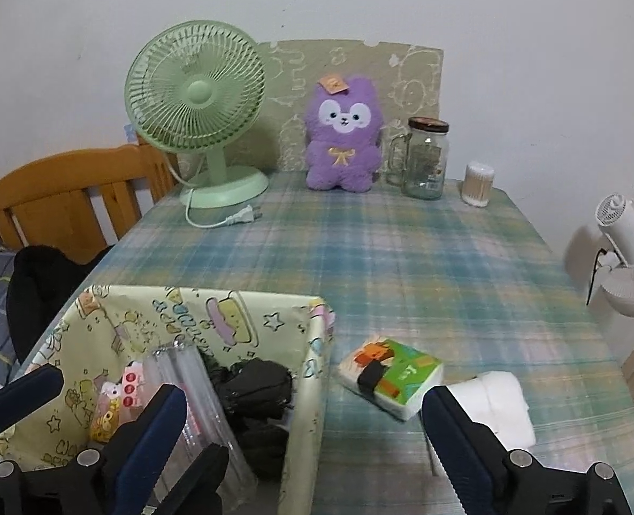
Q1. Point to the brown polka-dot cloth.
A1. No brown polka-dot cloth visible

Q2. Point to a yellow cartoon-print box, then give the depth in millimetres.
A2. (221, 307), 216 mm

Q3. How far from the point at (172, 54) is the point at (373, 247)?
A3. Approximately 400 mm

Q4. Check whether the camera can see a green tissue pack. Return a boolean.
A4. True

Q5. Where in the image can you see a white folded cloth?
A5. (499, 403)

Q6. How far is the purple plush from where the picture was taken?
A6. Approximately 547 mm

Q7. In this picture, how far from the camera is the point at (440, 486)?
A7. Approximately 184 mm

